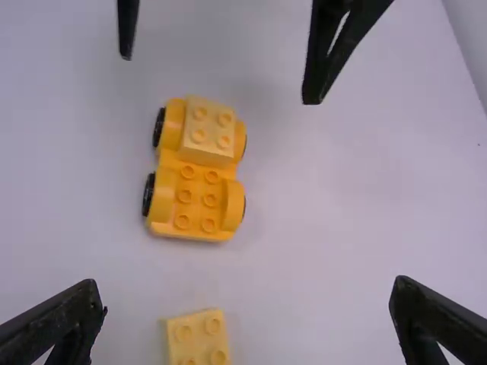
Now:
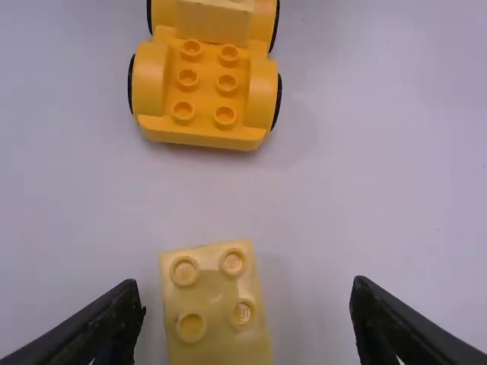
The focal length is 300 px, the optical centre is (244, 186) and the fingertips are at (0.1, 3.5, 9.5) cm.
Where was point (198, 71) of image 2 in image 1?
[193, 190]
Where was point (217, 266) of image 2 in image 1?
[203, 329]
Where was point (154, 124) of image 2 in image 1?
[162, 228]
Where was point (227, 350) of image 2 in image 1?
out of view
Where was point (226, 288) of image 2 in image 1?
[208, 342]
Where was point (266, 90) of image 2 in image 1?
[237, 208]
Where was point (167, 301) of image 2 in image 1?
[174, 352]
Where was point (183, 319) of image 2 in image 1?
[184, 363]
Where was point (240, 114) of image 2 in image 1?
[218, 222]
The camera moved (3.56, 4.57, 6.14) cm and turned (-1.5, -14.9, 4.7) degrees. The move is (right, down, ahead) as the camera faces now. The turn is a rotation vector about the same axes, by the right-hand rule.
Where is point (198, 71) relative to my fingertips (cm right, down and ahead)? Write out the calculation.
Match in image 1: (193, 190)
Lens distortion: small
Without the rotation = (193, 190) rotated by (1.5, 14.9, -4.7) degrees = (272, 183)
Parallax in y = 183 − 71 = 112 px
Pixels from centre = 183 − 186 = -3 px
Depth = (focal length × move down − pixels from centre × move ahead) ÷ parallax = (300 × 4.57 − (-3) × 6.14) ÷ 112 = (1371 − (-18.42)) ÷ 112 = 1389.42 ÷ 112 = 12.4 cm
Right of the camera = (x − centre x) × depth ÷ focal length = (198 − 244) × 12.4 ÷ 300 = -1.9 cm
Down from the camera = (y − centre y) × depth ÷ focal length = (71 − 186) × 12.4 ÷ 300 = -4.8 cm
Offset = (right, down, depth) − fingertips = (-1.9, -4.8, 12.4) − (0.1, 3.5, 9.5) = (-2.0, -8.3, 2.9) cm
Would closing now pinch that exact spot? no
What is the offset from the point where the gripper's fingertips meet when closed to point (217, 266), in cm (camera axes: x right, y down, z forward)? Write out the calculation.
Match in image 1: (203, 329)
Lens distortion: small
Without the rotation = (203, 329) rotated by (1.5, 14.9, -4.7) degrees = (293, 320)
Parallax in x = 293 − 217 = 76 px
Pixels from centre = 293 − 244 = 49 px
Depth = (focal length × move right − pixels from centre × move ahead) ÷ parallax = (300 × 3.56 − 49 × 6.14) ÷ 76 = (1068 − 300.86) ÷ 76 = 767.14 ÷ 76 = 10.1 cm
Right of the camera = (x − centre x) × depth ÷ focal length = (217 − 244) × 10.1 ÷ 300 = -0.9 cm
Down from the camera = (y − centre y) × depth ÷ focal length = (266 − 186) × 10.1 ÷ 300 = 2.7 cm
Offset = (right, down, depth) − fingertips = (-0.9, 2.7, 10.1) − (0.1, 3.5, 9.5) = (-1.0, -0.8, 0.6) cm
Would closing now pinch that exact spot? maybe
